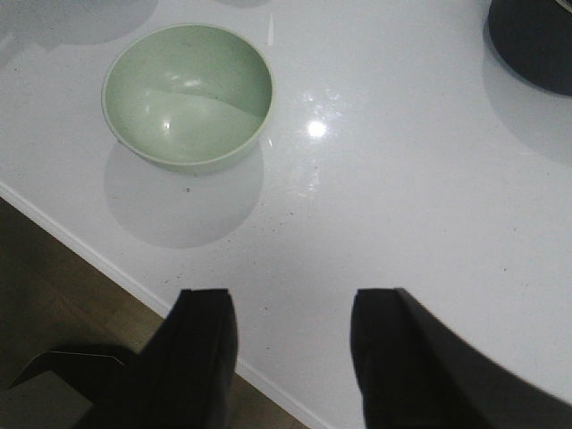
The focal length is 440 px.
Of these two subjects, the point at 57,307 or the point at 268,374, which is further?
the point at 57,307

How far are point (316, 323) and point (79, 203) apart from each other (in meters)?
0.22

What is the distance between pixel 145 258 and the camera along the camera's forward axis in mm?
353

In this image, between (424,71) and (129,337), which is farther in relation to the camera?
(129,337)

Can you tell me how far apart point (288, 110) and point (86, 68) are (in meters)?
0.20

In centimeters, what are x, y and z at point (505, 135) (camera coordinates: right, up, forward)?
(21.0, 6.5, 41.8)

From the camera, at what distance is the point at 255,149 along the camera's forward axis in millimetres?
398

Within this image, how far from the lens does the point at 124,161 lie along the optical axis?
15.22 inches

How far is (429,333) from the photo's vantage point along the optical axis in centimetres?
8.9

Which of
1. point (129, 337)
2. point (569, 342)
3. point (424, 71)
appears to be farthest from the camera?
point (129, 337)

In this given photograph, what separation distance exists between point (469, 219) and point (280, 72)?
0.22m

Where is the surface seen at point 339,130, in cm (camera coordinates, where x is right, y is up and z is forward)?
(5.2, 6.8, 41.0)

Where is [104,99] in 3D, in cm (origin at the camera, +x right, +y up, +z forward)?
(-13.6, 7.9, 33.7)

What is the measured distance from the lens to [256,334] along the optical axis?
335mm

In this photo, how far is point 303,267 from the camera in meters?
0.36

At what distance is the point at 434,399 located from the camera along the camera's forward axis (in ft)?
0.25

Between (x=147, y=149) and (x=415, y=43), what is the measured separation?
29.0 centimetres

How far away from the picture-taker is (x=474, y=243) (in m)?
0.37

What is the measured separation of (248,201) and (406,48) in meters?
0.23

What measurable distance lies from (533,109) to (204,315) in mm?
437

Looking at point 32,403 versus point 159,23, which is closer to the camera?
point 159,23

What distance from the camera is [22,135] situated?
390 millimetres

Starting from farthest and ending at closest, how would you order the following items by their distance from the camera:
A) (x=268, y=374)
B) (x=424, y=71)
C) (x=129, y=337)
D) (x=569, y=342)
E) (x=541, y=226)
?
(x=129, y=337) → (x=424, y=71) → (x=541, y=226) → (x=569, y=342) → (x=268, y=374)
